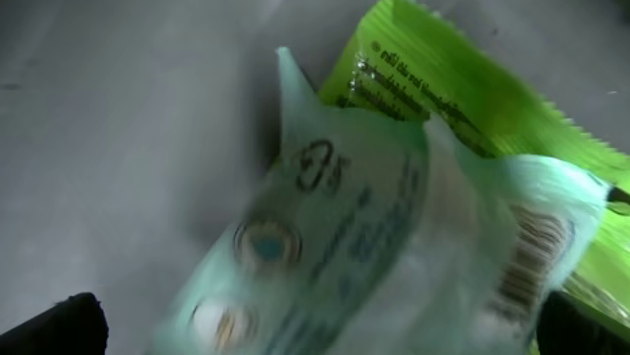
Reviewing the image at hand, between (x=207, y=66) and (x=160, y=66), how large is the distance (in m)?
0.014

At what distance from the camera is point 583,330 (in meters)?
0.079

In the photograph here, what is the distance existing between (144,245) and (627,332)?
134mm

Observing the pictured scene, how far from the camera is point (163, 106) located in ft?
0.455

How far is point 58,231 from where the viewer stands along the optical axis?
14.7 cm

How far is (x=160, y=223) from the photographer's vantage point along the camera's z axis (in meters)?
0.148

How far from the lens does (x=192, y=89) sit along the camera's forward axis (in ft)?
0.453

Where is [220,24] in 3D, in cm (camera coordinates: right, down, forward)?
(-2.9, -4.7, 13.4)

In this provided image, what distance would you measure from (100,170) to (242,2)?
71 mm

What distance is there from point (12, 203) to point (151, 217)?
0.148ft

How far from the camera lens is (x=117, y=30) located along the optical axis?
0.132 metres

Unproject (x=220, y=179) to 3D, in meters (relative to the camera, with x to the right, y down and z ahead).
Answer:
(-0.031, 0.001, 0.146)

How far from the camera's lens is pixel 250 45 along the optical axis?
136 millimetres

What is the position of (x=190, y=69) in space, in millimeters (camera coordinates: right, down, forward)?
(-39, -34, 136)

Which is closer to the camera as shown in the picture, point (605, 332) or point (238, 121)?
point (605, 332)

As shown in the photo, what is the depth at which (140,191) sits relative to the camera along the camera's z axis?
0.145 m

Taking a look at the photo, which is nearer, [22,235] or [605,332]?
[605,332]

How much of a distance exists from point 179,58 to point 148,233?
0.059m

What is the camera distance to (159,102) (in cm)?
13.8
